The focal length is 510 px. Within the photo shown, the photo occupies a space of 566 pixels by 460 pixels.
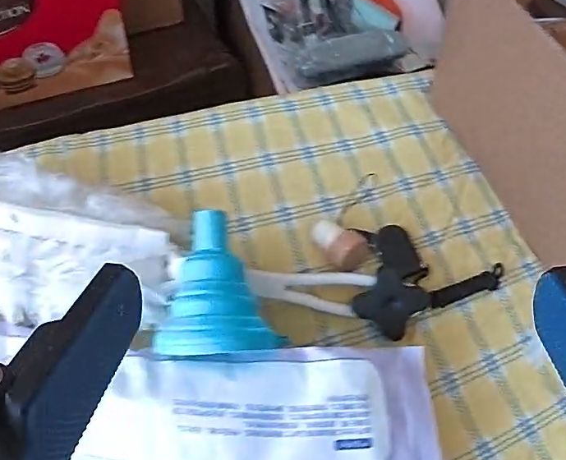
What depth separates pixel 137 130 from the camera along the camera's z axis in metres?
0.365

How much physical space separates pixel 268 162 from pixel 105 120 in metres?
0.381

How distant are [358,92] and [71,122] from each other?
0.412 meters

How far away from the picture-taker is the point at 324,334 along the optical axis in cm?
29.0

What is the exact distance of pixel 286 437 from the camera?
22.6 centimetres

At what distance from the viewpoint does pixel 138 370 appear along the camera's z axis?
0.239m

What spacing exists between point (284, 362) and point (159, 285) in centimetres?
7.7

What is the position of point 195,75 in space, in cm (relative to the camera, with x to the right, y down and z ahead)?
(-12.2, -20.5, 66.1)

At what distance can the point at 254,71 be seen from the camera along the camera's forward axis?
0.674 meters

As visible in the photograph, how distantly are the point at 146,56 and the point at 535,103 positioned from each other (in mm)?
566

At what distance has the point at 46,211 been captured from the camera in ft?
0.850

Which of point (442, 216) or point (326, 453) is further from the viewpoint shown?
point (442, 216)

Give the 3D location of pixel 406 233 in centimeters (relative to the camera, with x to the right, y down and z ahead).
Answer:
(7.8, 0.3, 31.6)

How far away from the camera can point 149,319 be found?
0.849ft

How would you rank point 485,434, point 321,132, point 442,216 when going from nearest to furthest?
point 485,434 → point 442,216 → point 321,132

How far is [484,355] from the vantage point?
28.2 centimetres

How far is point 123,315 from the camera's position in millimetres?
103

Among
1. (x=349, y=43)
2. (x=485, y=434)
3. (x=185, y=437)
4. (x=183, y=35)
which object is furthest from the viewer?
(x=183, y=35)

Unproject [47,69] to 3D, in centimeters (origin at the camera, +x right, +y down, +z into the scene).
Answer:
(-31.1, -19.2, 58.4)

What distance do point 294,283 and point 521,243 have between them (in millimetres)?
162

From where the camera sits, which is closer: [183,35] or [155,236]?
[155,236]

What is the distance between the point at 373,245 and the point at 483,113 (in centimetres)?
12.0

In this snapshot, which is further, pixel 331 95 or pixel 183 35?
pixel 183 35
